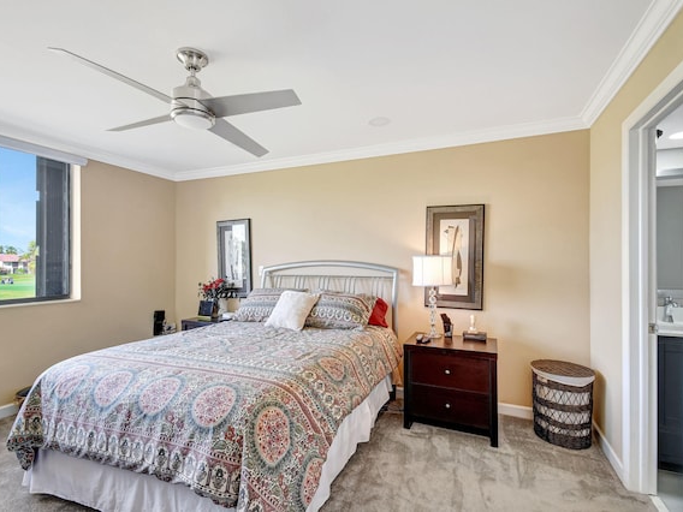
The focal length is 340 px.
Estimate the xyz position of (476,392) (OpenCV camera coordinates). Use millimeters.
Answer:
(1052, 1061, 2672)

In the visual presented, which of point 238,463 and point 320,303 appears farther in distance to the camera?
point 320,303

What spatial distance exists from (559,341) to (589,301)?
1.40 feet

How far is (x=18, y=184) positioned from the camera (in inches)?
132

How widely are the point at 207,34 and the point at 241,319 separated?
8.17 ft

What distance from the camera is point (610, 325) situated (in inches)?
96.3

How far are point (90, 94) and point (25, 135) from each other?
4.46 feet

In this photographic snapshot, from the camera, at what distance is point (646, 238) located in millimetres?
2038

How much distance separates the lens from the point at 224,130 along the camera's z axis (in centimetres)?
237

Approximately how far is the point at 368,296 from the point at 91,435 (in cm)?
228

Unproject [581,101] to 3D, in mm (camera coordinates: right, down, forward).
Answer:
(1836, -1184, 2632)

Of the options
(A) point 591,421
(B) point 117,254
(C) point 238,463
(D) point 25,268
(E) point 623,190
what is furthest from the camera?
(B) point 117,254

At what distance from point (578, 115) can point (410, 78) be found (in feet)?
5.33

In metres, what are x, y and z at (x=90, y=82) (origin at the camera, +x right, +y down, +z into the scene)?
(-1.70, -1.18, 2.32)

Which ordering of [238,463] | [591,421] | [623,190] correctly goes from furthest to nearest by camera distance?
[591,421] > [623,190] > [238,463]

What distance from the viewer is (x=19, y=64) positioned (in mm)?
2103

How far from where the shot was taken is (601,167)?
8.59 ft

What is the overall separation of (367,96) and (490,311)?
219 cm

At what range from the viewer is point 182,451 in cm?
154

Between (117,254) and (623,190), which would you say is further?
(117,254)

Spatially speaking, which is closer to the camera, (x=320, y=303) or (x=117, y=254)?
(x=320, y=303)

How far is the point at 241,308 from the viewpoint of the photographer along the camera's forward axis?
3553 mm

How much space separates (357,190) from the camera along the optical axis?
378 cm
